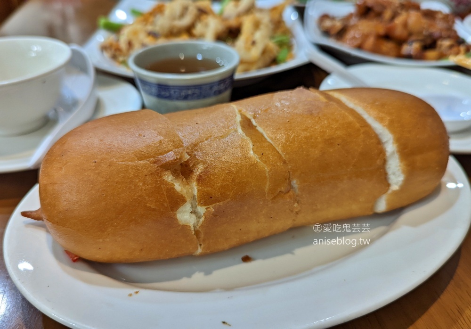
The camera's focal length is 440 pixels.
Need depth of the large bread loaf from the camera. Round it. Use a full sentence.
Answer: The large bread loaf has a depth from the camera of 10in.
Need depth of the white ceramic bowl at (185, 83) from the camera. Round it. Use a full sentence.
Answer: The white ceramic bowl at (185, 83) has a depth from the camera of 14in.
Need depth of the point at (311, 104) from the camera. Round it. Use a full sentence.
Answer: The point at (311, 104) has a depth from the camera of 11in.
Need depth of the point at (324, 282) from the camera. Round it. Use a full sentence.
Answer: The point at (324, 282) has a depth from the camera of 10in.
Need depth of the point at (154, 263) from the camera. Round it. Use a full sentence.
Answer: The point at (154, 263) has a depth from the camera of 10in.
